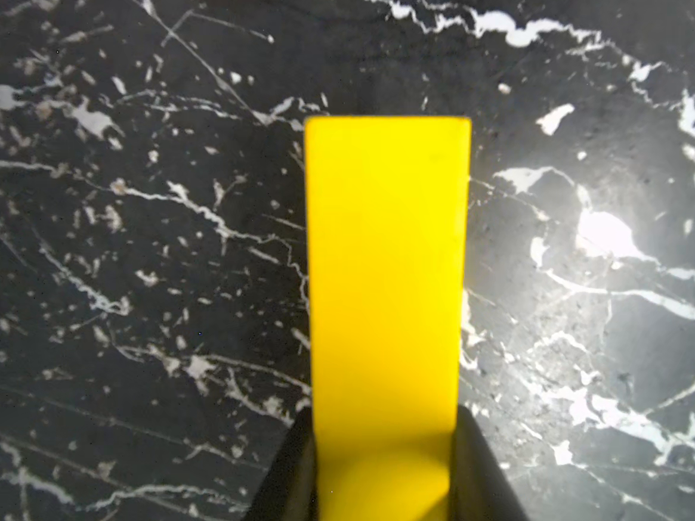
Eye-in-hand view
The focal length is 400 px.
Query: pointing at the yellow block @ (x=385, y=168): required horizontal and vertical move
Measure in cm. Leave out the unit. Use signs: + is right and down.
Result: [0.0, -6.5]
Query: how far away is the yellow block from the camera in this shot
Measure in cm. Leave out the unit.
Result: 5.9
